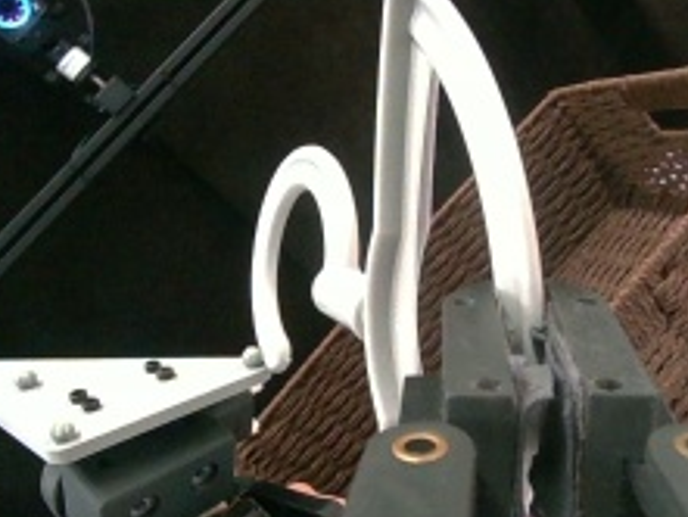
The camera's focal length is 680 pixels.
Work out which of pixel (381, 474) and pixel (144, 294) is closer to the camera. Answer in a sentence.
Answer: The nearer one is pixel (381, 474).
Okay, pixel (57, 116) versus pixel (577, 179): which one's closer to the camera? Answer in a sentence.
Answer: Pixel (577, 179) is nearer the lens.
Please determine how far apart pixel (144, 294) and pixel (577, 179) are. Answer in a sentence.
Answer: The distance is about 82.2 centimetres.
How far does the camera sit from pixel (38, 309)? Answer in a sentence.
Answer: It's about 113.2 centimetres away.
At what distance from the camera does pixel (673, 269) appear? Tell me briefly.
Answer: 27.3 centimetres or so.
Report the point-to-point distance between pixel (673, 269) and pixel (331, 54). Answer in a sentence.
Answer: The distance is about 98.3 centimetres.
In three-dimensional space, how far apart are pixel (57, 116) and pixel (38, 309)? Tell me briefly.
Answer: Roughly 29.5 centimetres in a straight line.
